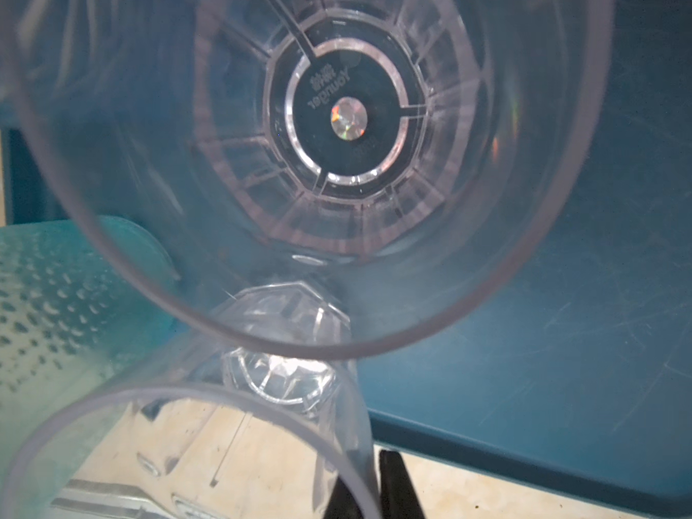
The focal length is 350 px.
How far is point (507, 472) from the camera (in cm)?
19.3
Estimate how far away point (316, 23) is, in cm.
12.2
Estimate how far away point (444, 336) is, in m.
0.168
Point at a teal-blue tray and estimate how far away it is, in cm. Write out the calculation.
Position in the image: (620, 303)
Opposite edges: (609, 74), (609, 507)
Size in the image = 507 − 74 = 433 px
Real size ≈ 21.2 cm
Distance = focal length × real size ÷ size in the image = 350 × 21.2 ÷ 433 = 17.1 cm
